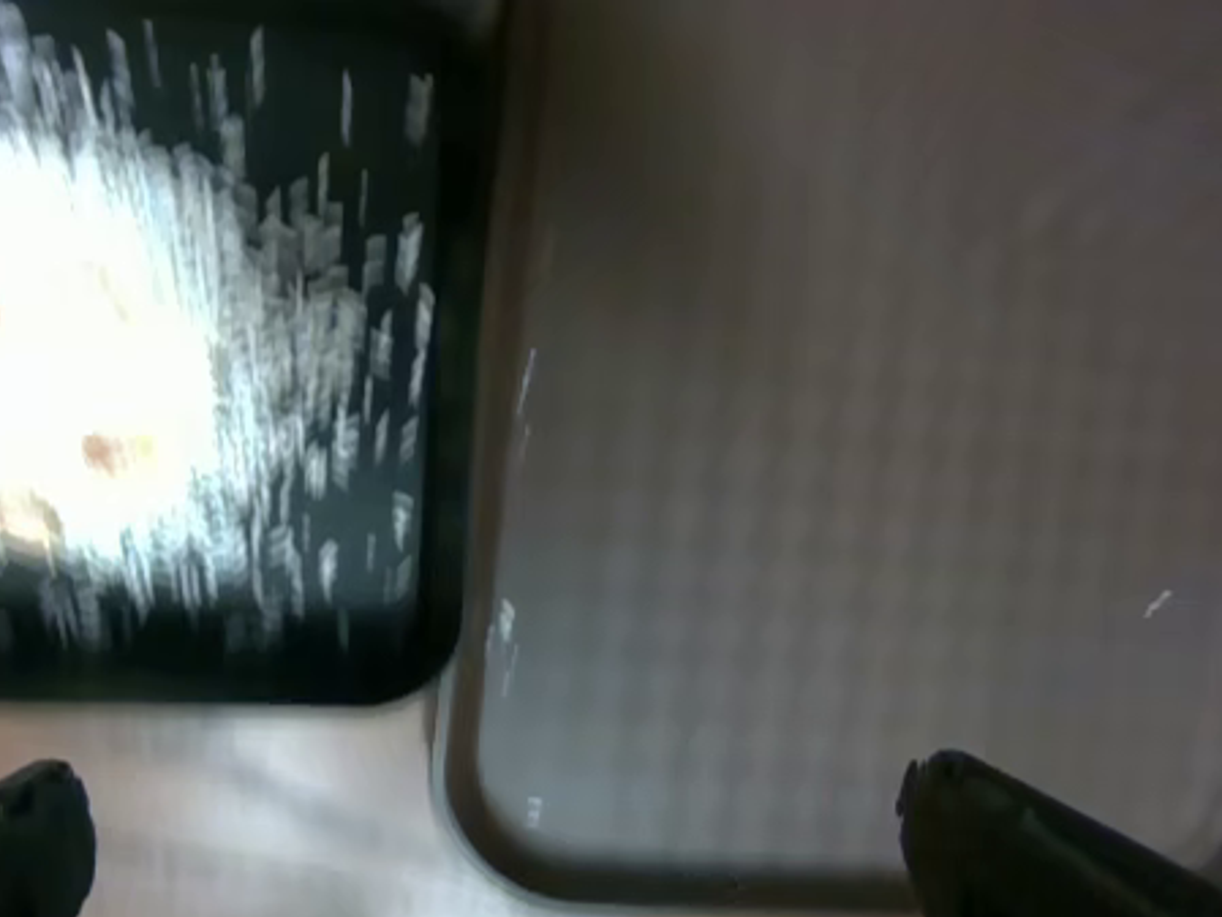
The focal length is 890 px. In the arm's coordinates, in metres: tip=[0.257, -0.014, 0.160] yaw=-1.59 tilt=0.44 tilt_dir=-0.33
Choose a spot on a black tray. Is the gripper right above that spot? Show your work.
Black tray: pixel (352, 640)
Going straight down, the gripper lands at: (407, 584)
Error right in the image ~ -0.016 m
Error up in the image ~ -0.016 m
Image right, in the arm's axes = (cos(yaw), sin(yaw)) = (cos(-1.59), sin(-1.59)) = (-0.019, -1.000)
Image up, in the arm's axes = (-sin(yaw), cos(yaw)) = (1.000, -0.019)
Move = error right * image right + error up * image up = -0.016 * (-0.019, -1.000) + (-0.016) * (1.000, -0.019) = (-0.016, 0.016) m
Goal = tip + move = (0.257, -0.014) + (-0.016, 0.016) = (0.241, 0.002) m
Length of the move = sqrt((-0.016)**2 + 0.016**2) = 0.023 m
Lined up (within 0.02 m)? 0.023 >= 0.02, so no
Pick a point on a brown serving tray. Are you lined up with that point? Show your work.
Brown serving tray: pixel (894, 409)
Going straight down, the gripper lands at: (407, 584)
Error right in the image ~ 0.151 m
Error up in the image ~ 0.054 m
Image right, in the arm's axes = (cos(yaw), sin(yaw)) = (cos(-1.59), sin(-1.59)) = (-0.019, -1.000)
Image up, in the arm's axes = (-sin(yaw), cos(yaw)) = (1.000, -0.019)
Move = error right * image right + error up * image up = 0.151 * (-0.019, -1.000) + 0.054 * (1.000, -0.019) = (0.051, -0.152) m
Goal = tip + move = (0.257, -0.014) + (0.051, -0.152) = (0.308, -0.166) m
Length of the move = sqrt(0.051**2 + (-0.152)**2) = 0.160 m
Lined up (within 0.02 m)? 0.160 >= 0.02, so no
